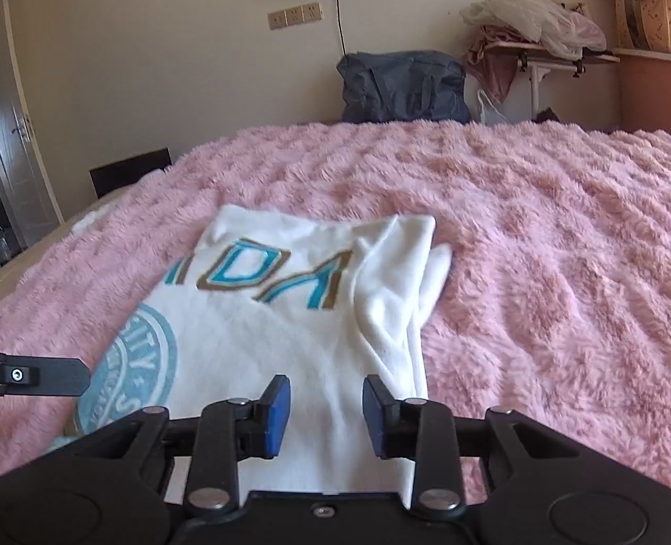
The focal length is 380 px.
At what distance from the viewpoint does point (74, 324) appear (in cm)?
34.2

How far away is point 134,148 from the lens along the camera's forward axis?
2081 mm

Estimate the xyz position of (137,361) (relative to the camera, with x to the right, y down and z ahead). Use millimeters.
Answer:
(-137, 60, 240)

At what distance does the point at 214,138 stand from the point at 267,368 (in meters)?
2.01

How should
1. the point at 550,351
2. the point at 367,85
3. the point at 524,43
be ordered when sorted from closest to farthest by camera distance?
the point at 550,351
the point at 524,43
the point at 367,85

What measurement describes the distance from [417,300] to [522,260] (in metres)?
0.11

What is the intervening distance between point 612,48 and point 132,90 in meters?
2.41

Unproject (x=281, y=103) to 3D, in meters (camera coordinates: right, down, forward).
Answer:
(-0.259, -0.839, 1.784)

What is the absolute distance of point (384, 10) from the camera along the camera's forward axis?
143.5 centimetres

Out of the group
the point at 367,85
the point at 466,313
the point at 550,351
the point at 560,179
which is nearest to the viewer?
the point at 550,351

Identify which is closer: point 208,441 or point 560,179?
point 208,441

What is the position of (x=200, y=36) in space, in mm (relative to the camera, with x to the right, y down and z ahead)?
(-684, -1237, 1666)

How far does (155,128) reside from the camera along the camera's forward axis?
78.38 inches

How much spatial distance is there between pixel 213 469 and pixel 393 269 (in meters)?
0.23

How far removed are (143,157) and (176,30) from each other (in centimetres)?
75.8

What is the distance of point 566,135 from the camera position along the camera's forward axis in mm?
674

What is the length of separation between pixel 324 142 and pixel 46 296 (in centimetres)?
63.2

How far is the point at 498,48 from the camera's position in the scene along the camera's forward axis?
121.0 centimetres

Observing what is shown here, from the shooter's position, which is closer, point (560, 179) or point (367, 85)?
point (560, 179)

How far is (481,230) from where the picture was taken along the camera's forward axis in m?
0.34

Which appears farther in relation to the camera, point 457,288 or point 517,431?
point 457,288

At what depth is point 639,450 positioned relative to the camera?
14.8 centimetres

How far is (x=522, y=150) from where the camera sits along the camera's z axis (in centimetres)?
60.3
